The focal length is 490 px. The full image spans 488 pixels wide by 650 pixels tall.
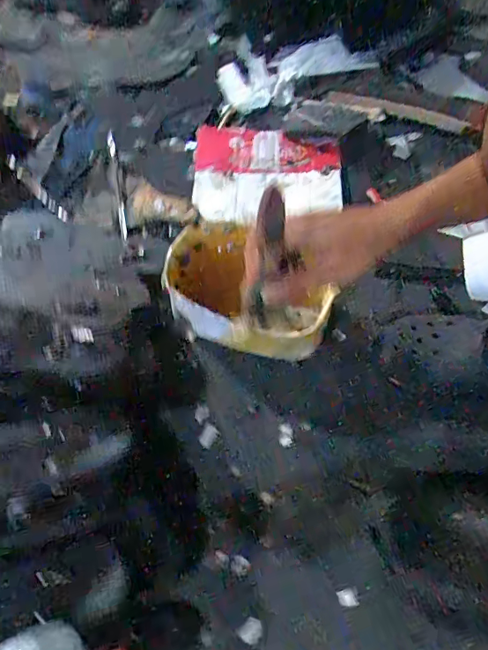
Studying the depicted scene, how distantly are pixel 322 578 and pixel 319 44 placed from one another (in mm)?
859

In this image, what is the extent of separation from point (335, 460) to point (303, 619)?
6.44 inches

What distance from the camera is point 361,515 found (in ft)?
1.751

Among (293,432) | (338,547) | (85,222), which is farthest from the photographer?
(85,222)

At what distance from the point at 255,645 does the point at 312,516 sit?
0.444 ft

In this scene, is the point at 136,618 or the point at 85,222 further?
the point at 85,222

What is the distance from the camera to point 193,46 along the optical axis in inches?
29.13

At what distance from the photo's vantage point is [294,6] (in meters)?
0.892

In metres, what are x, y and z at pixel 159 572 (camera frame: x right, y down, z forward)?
(-0.086, 0.253, 0.499)

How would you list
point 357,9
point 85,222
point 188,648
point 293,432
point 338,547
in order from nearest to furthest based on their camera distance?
point 188,648 < point 338,547 < point 293,432 < point 85,222 < point 357,9

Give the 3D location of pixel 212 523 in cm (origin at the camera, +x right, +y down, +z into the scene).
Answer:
(-3.4, 21.6, 53.2)

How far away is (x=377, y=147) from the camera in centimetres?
76.7

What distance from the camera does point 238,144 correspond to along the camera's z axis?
0.780 metres

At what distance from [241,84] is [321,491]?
2.339 feet

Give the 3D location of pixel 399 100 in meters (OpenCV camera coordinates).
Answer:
(0.248, -0.358, 0.780)

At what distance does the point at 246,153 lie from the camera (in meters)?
0.783

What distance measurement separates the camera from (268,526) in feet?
1.757

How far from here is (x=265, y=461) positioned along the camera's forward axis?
22.27 inches

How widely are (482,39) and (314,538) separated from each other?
2.573 feet

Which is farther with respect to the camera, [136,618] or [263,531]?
[263,531]

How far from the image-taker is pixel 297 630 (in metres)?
0.484

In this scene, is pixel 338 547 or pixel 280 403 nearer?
pixel 338 547
